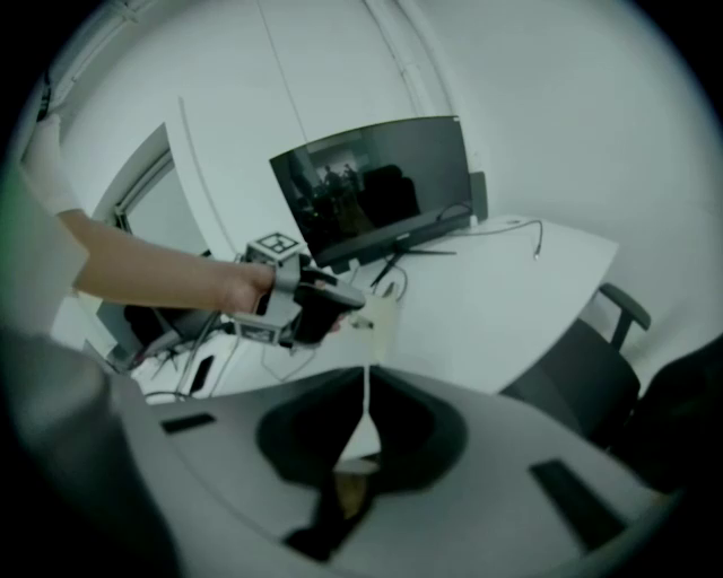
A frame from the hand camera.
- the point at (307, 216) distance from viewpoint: 46 centimeters.
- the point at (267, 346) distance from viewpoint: 45 centimeters.
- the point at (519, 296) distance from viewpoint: 31 centimeters.
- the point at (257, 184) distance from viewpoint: 55 centimeters.
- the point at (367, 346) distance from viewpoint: 35 centimeters.
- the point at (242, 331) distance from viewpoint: 17 centimeters.
